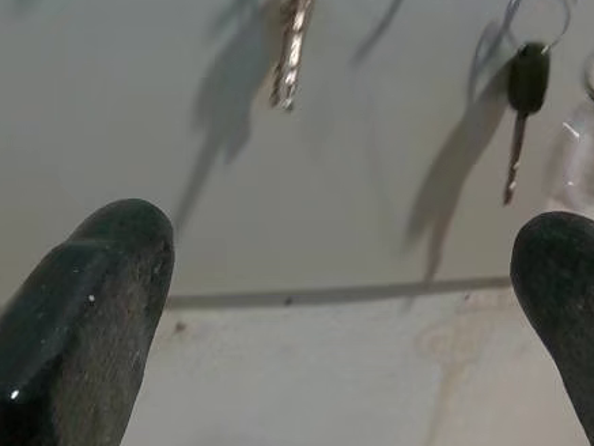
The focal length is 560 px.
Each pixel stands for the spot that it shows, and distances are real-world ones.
the point at column 158, row 420 → the point at column 189, row 375 length - 2.8 cm
the point at column 16, row 333 depth from viewpoint - 6.2 cm
the point at column 253, row 443 distance from viewpoint - 31.1 cm
camera range to the point at column 148, row 333 - 9.4 cm
which nearer the point at column 475, row 163 vs the point at column 396, row 409 - the point at column 475, row 163
the point at column 158, row 420 distance to camera - 27.6 cm
the point at column 189, row 375 z-depth - 27.2 cm
Distance (the point at column 475, row 163, the point at column 253, row 443) - 19.3 cm
